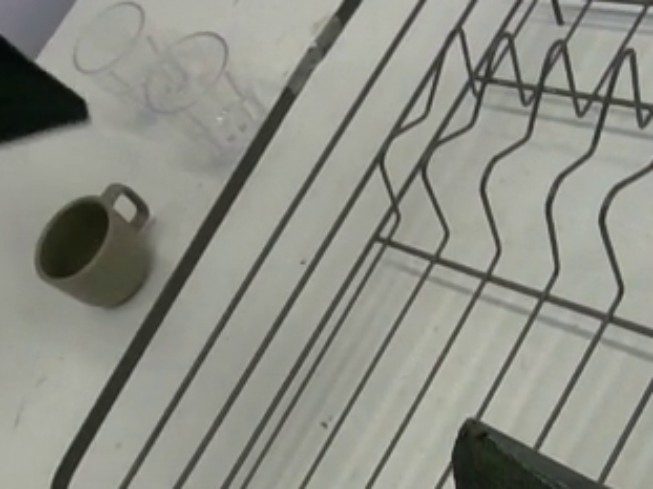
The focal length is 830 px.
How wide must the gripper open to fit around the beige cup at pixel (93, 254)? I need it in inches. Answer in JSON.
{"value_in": 2.9}
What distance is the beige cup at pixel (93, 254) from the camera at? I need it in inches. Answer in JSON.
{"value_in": 22.6}
